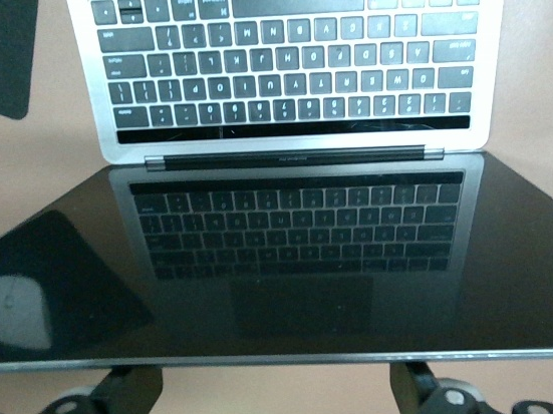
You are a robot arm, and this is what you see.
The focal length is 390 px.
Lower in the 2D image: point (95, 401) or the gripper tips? Point (95, 401) is lower in the 2D image.
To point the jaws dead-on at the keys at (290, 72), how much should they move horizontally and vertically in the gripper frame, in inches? Move 0.1 in to the right and 5.6 in up.
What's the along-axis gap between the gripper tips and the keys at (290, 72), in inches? 5.3 in from the fingertips.
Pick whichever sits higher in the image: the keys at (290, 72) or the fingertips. The keys at (290, 72) is higher in the image.
